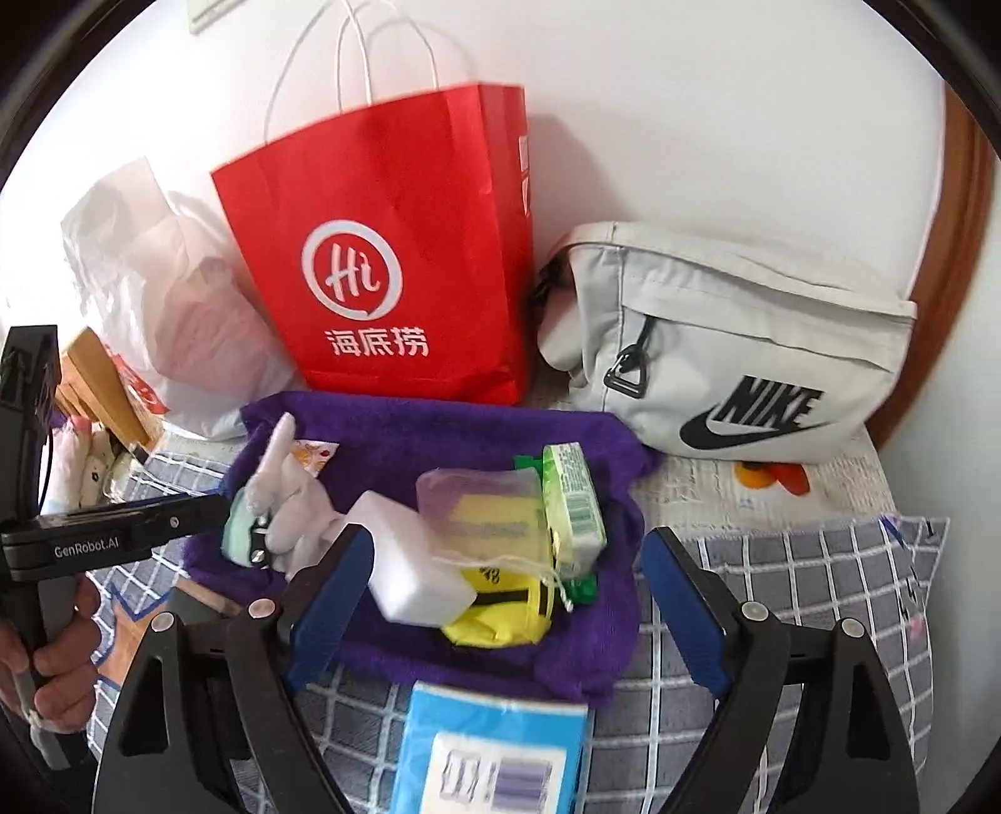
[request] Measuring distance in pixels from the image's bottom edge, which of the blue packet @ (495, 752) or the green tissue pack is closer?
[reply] The blue packet.
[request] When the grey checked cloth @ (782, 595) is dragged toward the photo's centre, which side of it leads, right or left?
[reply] Left.
